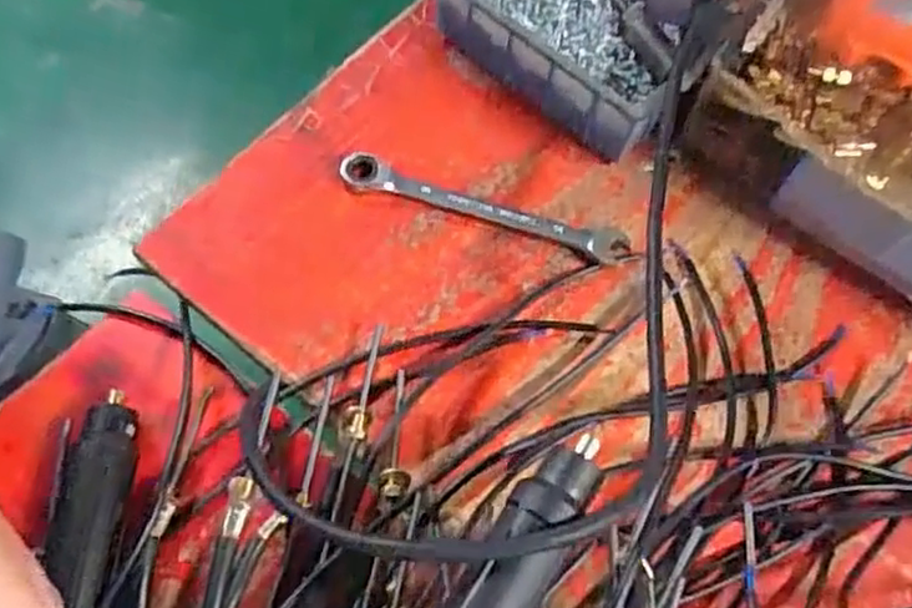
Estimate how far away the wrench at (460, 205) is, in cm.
42.8
